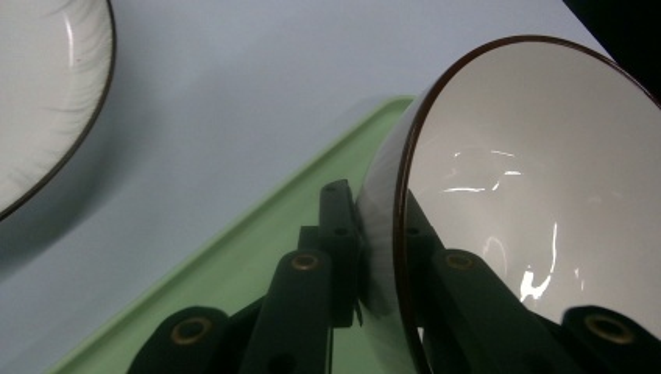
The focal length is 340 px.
Q: Is point (392, 59) nearer to the point the photo was taken from than point (70, 181)?
A: Nope
Q: In the actual world, point (70, 181) is how far from point (392, 59)?
A: 189 mm
Q: Could you estimate how far point (219, 148) is from the camera?
A: 169 mm
Q: What's the camera depth reading for point (254, 136)?
A: 178 mm
Q: Length of the straight line joining point (254, 136) and point (144, 139)?
A: 52 mm
Q: Is the gap between the camera and point (144, 139) smaller than 300 mm?
A: Yep
Q: checking depth order, point (629, 81) or point (41, 173) nearer the camera?
A: Point (629, 81)
